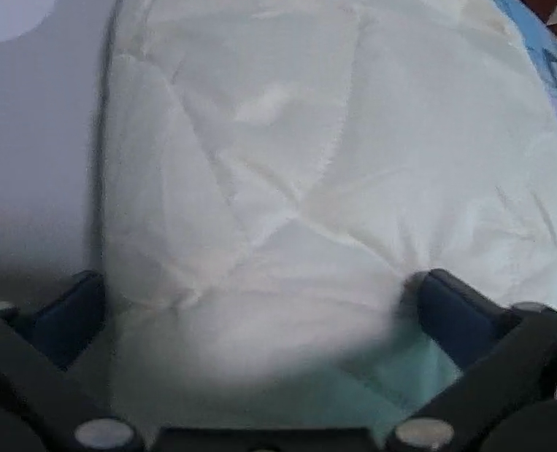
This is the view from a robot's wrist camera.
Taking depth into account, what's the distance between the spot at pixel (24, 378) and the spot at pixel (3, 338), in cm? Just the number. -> 1.3
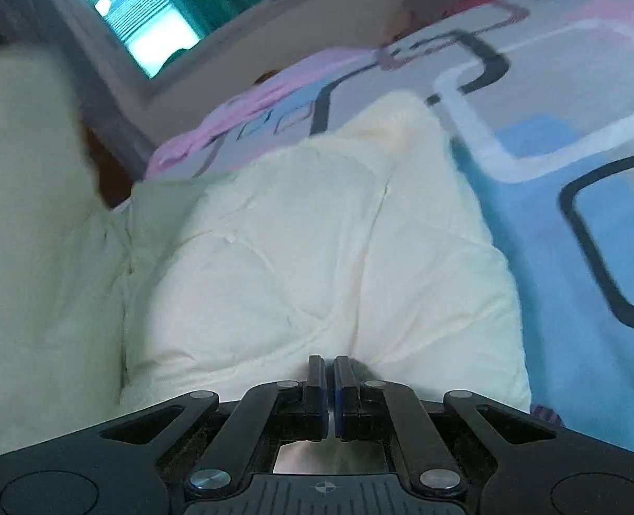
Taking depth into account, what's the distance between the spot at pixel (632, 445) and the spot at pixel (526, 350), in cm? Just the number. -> 7.2
